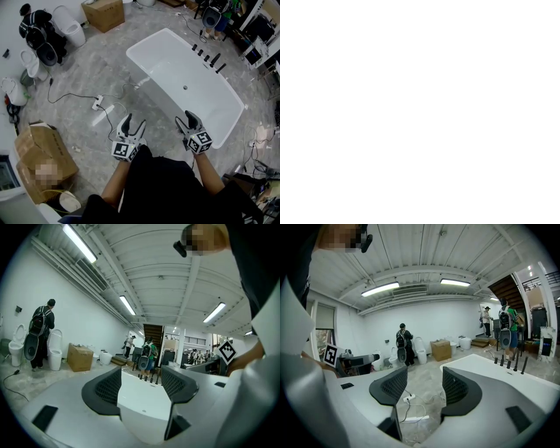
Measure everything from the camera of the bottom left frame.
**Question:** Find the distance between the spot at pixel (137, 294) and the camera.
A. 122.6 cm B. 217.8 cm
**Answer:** B

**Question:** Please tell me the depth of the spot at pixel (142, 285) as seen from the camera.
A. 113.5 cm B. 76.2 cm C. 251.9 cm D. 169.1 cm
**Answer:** D

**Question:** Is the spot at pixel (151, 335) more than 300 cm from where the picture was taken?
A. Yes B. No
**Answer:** A

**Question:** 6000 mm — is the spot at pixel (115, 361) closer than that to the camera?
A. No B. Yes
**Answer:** B

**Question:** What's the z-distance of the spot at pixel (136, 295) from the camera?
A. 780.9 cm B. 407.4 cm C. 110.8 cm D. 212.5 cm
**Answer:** D

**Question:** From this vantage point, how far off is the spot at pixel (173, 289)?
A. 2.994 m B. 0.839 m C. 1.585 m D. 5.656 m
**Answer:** C

